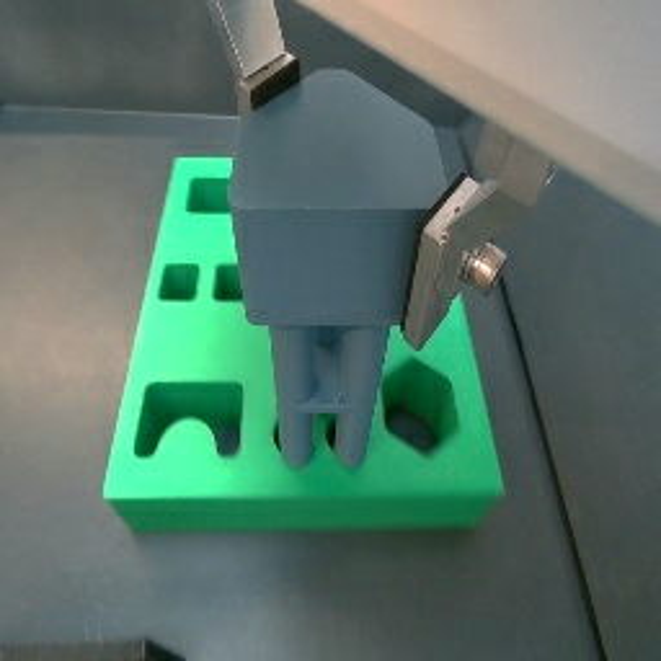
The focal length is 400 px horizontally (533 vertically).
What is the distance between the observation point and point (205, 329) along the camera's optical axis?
0.894ft

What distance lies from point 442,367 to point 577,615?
142 mm

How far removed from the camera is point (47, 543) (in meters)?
0.252

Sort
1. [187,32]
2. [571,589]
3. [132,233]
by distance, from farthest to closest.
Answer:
1. [187,32]
2. [132,233]
3. [571,589]

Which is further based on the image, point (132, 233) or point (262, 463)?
point (132, 233)

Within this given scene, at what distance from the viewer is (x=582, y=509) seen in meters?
0.267

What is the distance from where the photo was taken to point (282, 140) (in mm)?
139

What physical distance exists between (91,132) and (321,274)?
1.386ft

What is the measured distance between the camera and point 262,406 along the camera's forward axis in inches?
9.80

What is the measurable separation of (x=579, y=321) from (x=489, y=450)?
0.124 metres

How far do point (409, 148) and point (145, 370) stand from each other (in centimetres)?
19.6

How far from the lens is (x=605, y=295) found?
291mm

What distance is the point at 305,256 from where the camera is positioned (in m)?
0.134

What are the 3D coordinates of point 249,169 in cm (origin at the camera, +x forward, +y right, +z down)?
(13.1, -2.4, -3.9)

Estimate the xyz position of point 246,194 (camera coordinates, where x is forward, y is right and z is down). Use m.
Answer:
(0.125, -0.024, -0.032)

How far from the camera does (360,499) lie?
230mm

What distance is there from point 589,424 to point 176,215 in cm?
32.7

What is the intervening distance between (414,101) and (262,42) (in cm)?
36.6

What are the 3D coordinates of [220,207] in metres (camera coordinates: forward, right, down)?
(0.369, -0.094, -0.084)

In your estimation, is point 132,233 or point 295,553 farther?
point 132,233

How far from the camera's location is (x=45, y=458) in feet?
0.905

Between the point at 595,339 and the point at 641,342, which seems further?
the point at 595,339

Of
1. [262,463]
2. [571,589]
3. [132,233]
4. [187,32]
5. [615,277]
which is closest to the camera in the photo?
[262,463]
